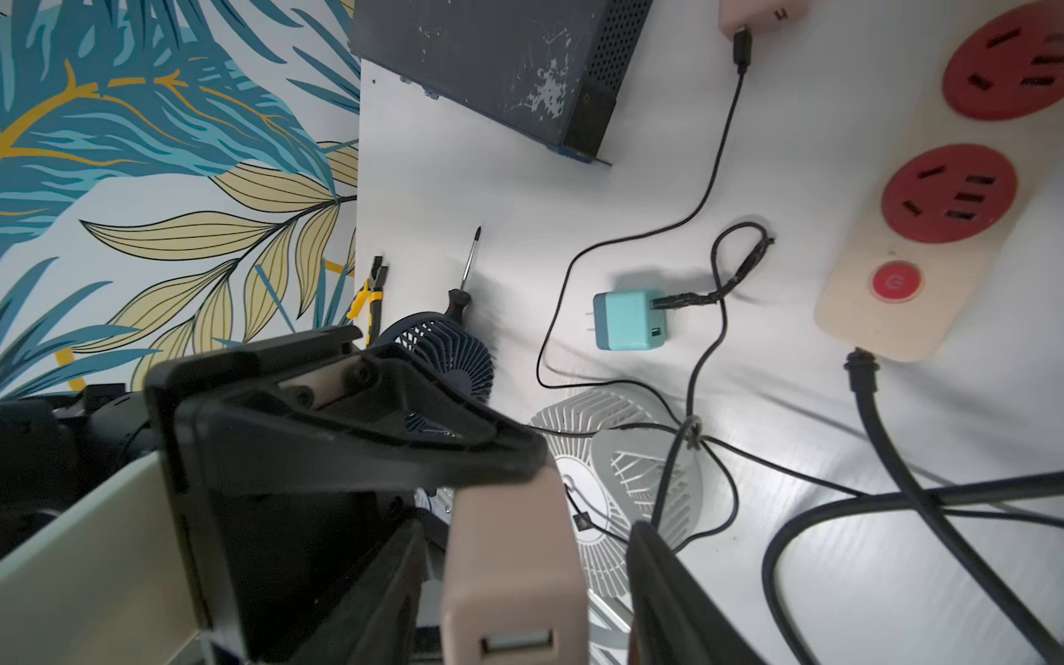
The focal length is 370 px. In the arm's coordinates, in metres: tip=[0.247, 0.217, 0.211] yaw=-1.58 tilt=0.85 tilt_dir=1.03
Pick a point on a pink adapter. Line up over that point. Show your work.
Pink adapter: at (506, 535)
Going straight down, the gripper lands at: (746, 394)
Gap right in the image ≈ 0.013 m, ignoring height (the point only appears left of the landing spot because of the viewpoint)
Gap up in the image ≈ 0.014 m, ignoring height (the point only appears below the landing spot because of the viewpoint)
Image right, in the arm's axes = (cos(yaw), sin(yaw)) = (cos(-1.58), sin(-1.58)) = (-0.009, -1.000)
Image up, in the arm's axes = (-sin(yaw), cos(yaw)) = (1.000, -0.009)
Move = gap right × image right + gap up × image up = 0.013 × (-0.009, -1.000) + 0.014 × (1.000, -0.009) = (0.014, -0.013) m
New position = tip + move = (0.247, 0.217) + (0.014, -0.013) = (0.261, 0.204) m
Distance to move = √(0.014² + (-0.013)²) = 0.019 m
Lined up to begin with (within 0.02 m)? 0.019 < 0.02, so yes
